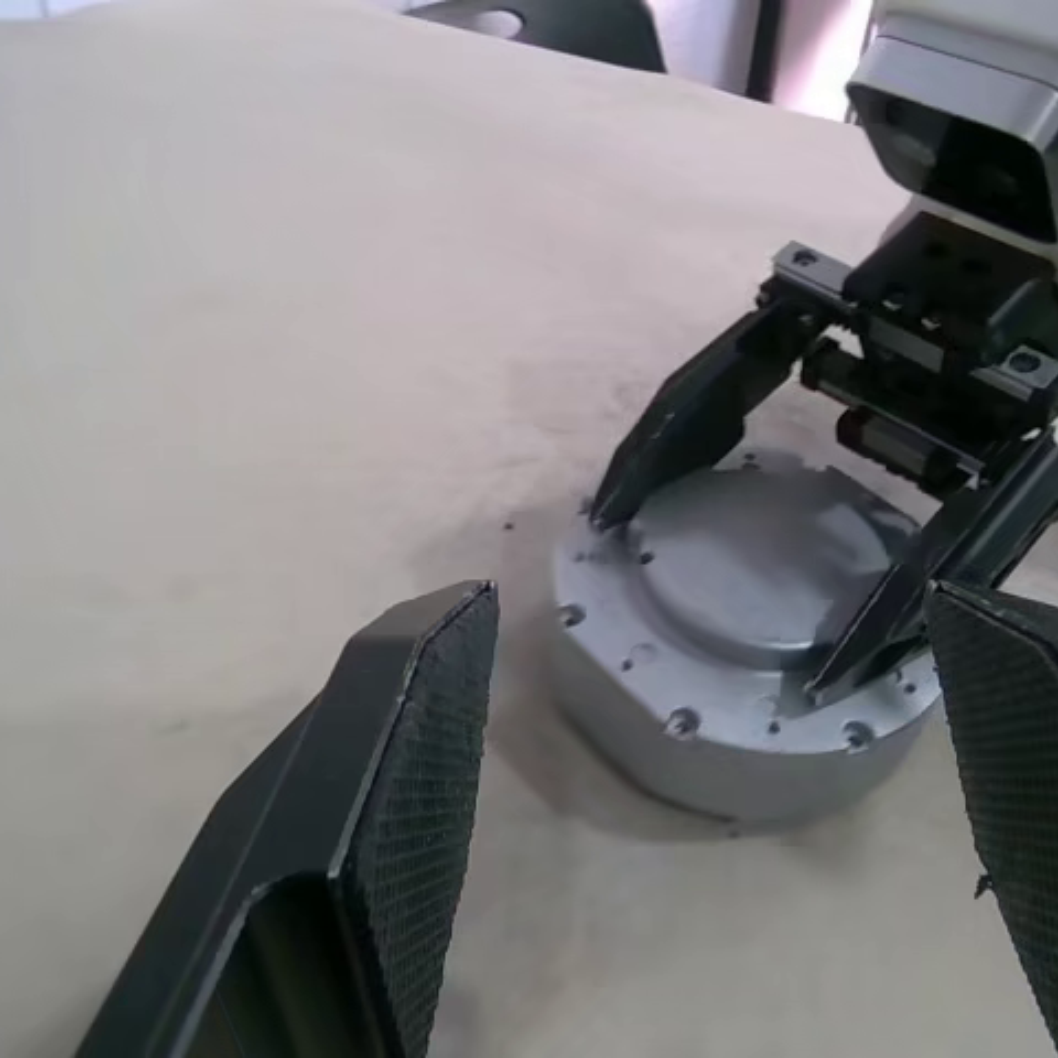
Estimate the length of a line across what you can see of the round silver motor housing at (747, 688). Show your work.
Physical size ≈ 8.3 cm
Opposite edges: (718, 468), (766, 824)
Apparent size = √((766 - 718)² + (824 - 468)²) = 359 px
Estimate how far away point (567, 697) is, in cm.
18.4
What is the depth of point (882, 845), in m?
0.170
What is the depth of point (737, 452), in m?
0.219
